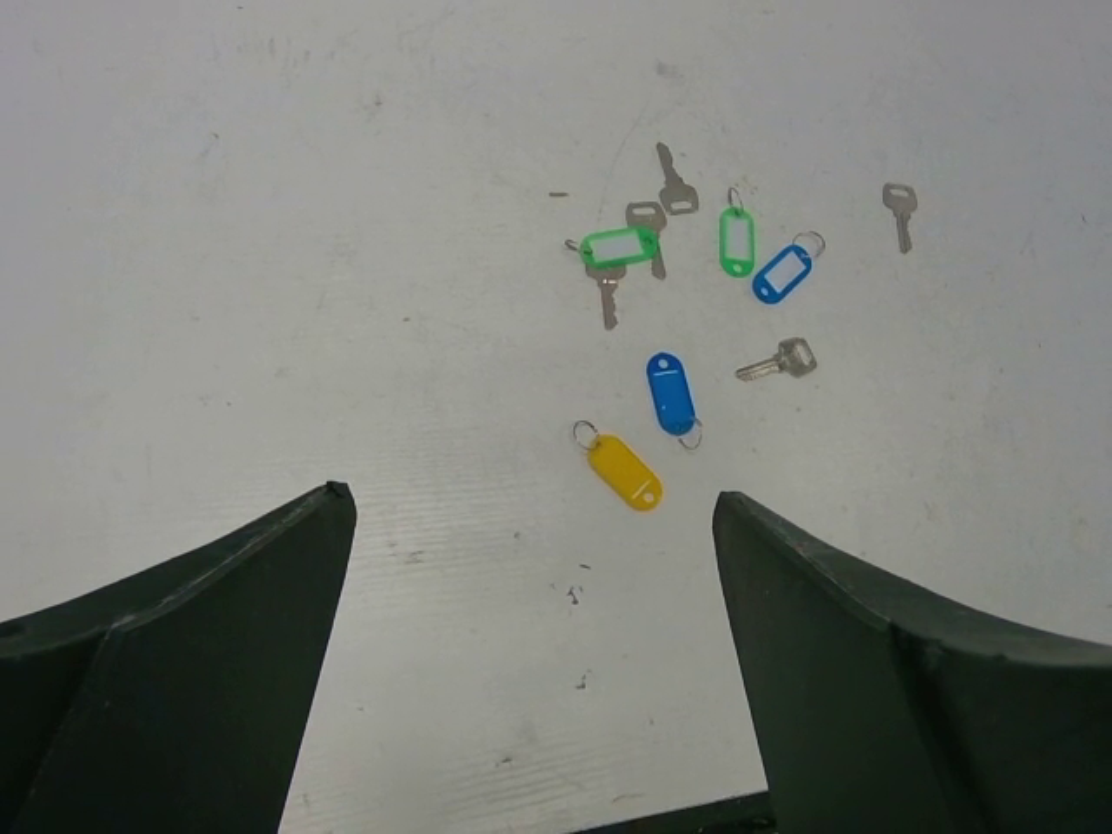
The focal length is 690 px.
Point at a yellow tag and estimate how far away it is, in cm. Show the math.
Position in the image: (624, 469)
Edge pixels: (594, 441), (658, 505)
Size in the image = √((658 - 594)² + (505 - 441)²) = 91 px
Real size ≈ 4.9 cm
Depth = focal length · real size / size in the image = 690 · 4.9 / 91 = 37.2 cm
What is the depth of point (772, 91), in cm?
46.6
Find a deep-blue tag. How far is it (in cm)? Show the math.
Position in the image: (669, 391)
Edge pixels: (660, 352), (681, 435)
Size in the image = √((681 - 660)² + (435 - 352)²) = 86 px
Real size ≈ 5.0 cm
Depth = focal length · real size / size in the image = 690 · 5.0 / 86 = 40.1 cm
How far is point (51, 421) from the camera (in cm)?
33.4
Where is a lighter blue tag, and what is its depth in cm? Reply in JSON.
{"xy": [786, 271], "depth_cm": 42.4}
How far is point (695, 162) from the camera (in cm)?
43.9
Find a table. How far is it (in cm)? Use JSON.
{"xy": [263, 263], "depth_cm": 37.4}
